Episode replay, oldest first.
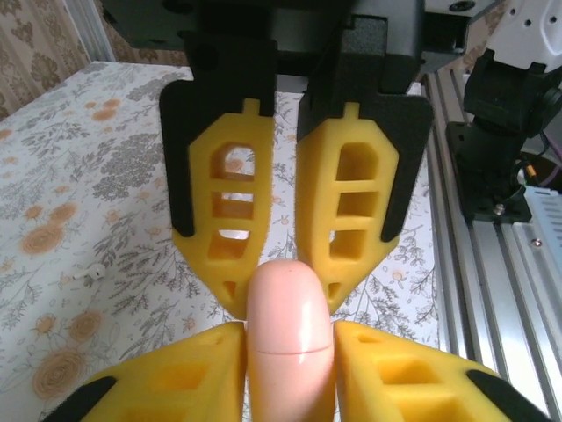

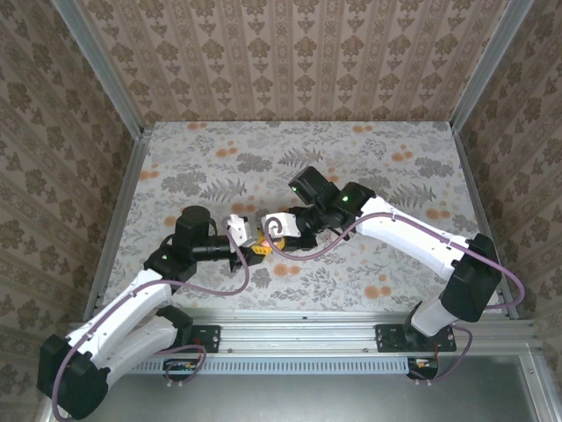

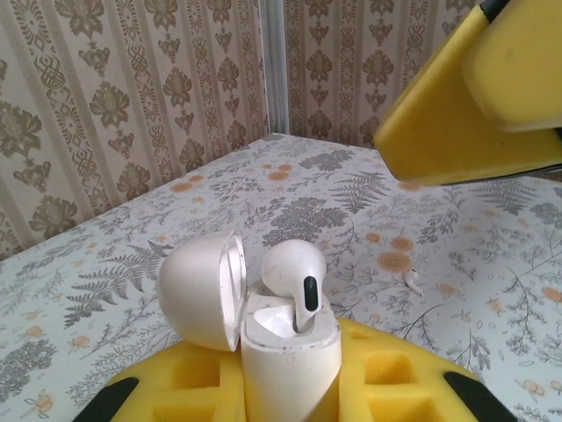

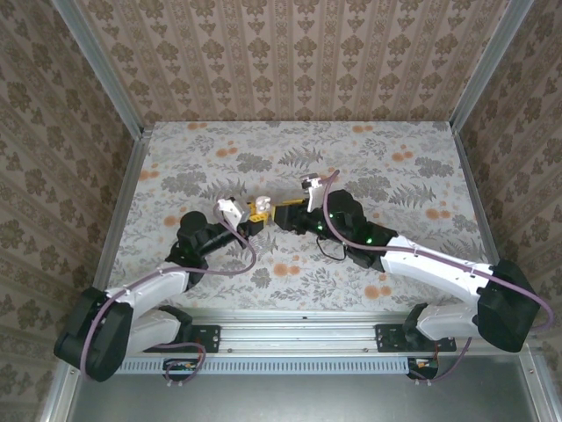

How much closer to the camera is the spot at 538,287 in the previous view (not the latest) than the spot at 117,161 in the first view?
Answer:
12.5 centimeters
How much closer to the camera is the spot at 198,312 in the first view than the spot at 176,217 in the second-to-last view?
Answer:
22.4 centimeters
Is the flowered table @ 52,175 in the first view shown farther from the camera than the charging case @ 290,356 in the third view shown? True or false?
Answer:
true
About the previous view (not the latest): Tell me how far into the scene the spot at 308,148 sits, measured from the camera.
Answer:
76.9 centimeters
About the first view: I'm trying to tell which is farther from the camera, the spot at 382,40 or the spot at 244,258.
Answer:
the spot at 244,258
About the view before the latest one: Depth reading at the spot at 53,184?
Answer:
50.8 centimeters
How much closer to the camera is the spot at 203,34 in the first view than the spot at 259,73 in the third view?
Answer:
75.3 centimeters
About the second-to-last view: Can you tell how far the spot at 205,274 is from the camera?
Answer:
6.2 centimeters
